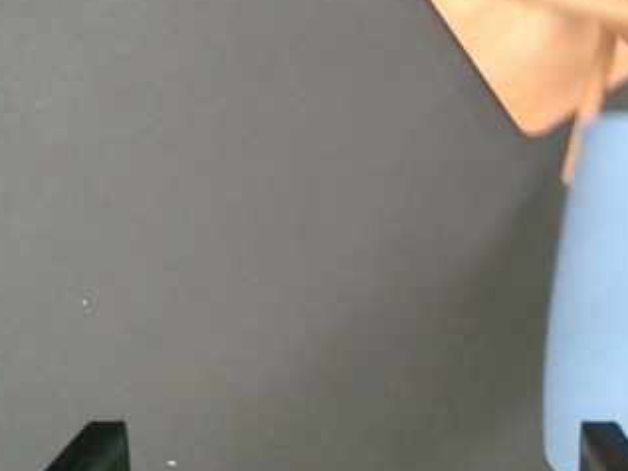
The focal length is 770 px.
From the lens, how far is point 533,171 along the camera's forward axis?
0.527 metres

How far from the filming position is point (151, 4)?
1.691 ft

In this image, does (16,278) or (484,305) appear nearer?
(484,305)

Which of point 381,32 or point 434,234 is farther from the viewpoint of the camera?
point 434,234

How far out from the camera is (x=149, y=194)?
57.5 centimetres

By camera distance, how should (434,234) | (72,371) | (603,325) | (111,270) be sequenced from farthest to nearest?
(72,371)
(111,270)
(434,234)
(603,325)

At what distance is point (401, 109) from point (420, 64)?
0.034 metres

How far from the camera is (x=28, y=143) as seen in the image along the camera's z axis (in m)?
0.571

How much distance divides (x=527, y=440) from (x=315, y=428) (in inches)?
6.81

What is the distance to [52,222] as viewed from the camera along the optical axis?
59.5 centimetres

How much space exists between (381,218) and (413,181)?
37 mm

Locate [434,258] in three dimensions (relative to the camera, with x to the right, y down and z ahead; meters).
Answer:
(0.090, 0.016, 0.566)

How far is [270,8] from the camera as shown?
1.659 ft

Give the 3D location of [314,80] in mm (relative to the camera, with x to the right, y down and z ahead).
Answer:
(1, -107, 522)

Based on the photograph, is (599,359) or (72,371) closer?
(599,359)

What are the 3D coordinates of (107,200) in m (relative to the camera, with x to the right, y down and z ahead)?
(-0.150, -0.027, 0.581)

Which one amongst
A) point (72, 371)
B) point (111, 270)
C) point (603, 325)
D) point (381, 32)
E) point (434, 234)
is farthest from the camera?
point (72, 371)

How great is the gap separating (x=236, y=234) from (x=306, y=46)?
152 millimetres

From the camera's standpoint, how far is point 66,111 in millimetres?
556

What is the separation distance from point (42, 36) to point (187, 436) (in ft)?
1.111

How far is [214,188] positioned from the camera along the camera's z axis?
566 millimetres

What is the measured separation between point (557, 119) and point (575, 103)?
16mm

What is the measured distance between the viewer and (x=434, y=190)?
0.544 meters
